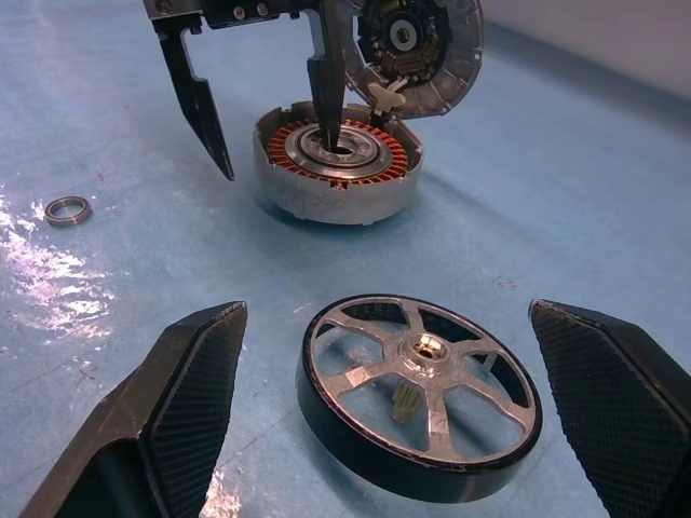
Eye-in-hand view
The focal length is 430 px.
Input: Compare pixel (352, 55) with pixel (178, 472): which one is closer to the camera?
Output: pixel (178, 472)
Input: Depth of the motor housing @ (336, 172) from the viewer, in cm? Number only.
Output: 22.7
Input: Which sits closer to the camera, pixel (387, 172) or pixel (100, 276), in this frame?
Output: pixel (100, 276)
